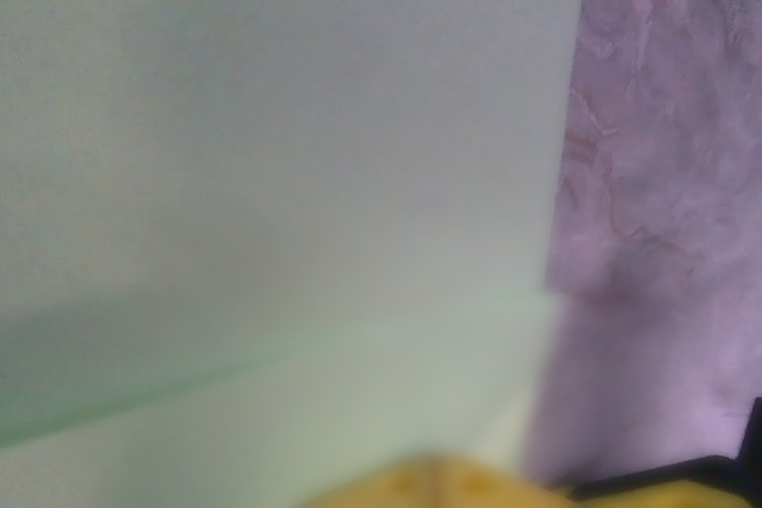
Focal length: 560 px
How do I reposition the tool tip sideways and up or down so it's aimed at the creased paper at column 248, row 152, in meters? left 0.020 m / up 0.059 m
